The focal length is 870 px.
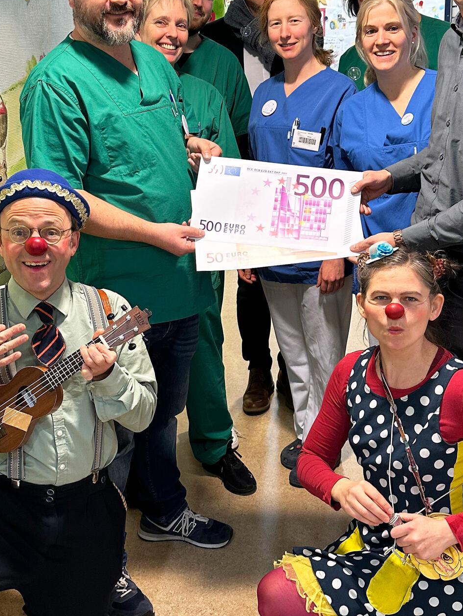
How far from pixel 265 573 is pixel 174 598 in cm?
29

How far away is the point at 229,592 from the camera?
8.33ft

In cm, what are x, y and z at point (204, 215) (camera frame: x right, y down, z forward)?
(-8, -26, 241)

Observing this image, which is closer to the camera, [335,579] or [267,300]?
[335,579]

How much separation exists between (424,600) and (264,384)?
180 centimetres

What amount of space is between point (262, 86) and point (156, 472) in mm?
1274

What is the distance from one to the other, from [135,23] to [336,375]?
1074mm

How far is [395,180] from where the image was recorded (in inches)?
95.5

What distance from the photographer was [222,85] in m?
3.06

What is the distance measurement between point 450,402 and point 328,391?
1.12ft

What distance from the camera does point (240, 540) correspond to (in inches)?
110

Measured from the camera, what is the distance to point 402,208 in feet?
8.27

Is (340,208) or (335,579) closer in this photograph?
(335,579)

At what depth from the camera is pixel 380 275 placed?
1.89m

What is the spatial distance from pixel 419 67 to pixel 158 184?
2.85 ft

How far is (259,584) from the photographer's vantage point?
227 cm

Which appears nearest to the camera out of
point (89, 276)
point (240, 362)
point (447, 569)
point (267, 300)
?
point (447, 569)

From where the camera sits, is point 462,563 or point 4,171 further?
point 4,171

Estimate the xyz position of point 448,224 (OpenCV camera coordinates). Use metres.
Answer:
(0.51, -0.20, 2.02)

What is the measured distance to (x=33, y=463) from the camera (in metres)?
2.05

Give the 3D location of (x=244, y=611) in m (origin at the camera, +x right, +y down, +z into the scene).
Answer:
(0.04, 0.84, 2.45)

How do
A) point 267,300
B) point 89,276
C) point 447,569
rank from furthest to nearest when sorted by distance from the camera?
point 267,300, point 89,276, point 447,569

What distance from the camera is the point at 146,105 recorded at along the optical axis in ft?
7.66
